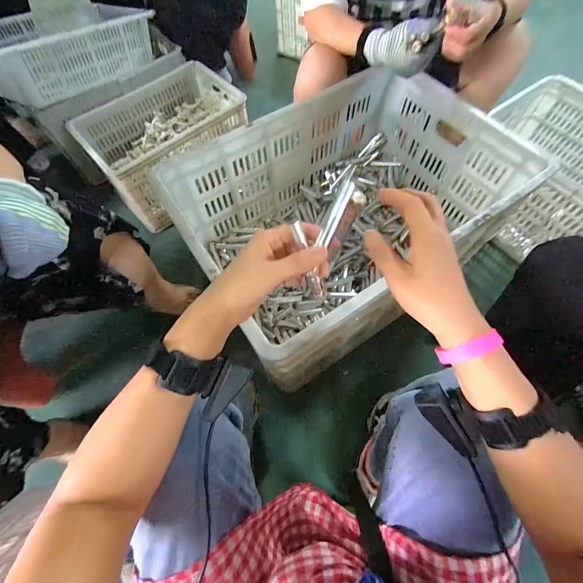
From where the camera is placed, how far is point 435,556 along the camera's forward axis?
31.6cm

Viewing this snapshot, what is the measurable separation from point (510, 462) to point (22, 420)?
73.8 cm

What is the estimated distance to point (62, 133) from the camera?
91.4 centimetres

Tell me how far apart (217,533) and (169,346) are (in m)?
0.216

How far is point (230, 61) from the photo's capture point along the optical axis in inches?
46.52

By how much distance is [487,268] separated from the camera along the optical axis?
0.944 metres

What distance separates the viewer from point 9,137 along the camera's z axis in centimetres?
103.6

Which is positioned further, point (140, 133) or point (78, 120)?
point (140, 133)

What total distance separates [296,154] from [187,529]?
767mm

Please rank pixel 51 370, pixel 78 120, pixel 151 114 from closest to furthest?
pixel 51 370, pixel 78 120, pixel 151 114

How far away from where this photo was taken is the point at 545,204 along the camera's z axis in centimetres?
79.2

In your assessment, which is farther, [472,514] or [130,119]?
[130,119]

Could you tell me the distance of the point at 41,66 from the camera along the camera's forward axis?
76.7cm

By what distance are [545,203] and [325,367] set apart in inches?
27.88

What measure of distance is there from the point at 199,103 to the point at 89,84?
1.079 ft

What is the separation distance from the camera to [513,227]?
90.7cm

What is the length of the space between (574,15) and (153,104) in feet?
6.029

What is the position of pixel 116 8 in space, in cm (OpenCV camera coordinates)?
(-60.0, -97.2, 105.5)

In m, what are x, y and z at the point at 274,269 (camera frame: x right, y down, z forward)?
(-0.016, -0.020, 0.279)

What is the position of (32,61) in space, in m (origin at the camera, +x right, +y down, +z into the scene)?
(-0.629, -0.560, 0.746)

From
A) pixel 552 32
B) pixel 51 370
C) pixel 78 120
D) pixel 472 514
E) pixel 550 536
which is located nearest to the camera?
pixel 550 536

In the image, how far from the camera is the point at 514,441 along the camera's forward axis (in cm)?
24.6

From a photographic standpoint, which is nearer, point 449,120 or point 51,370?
point 449,120
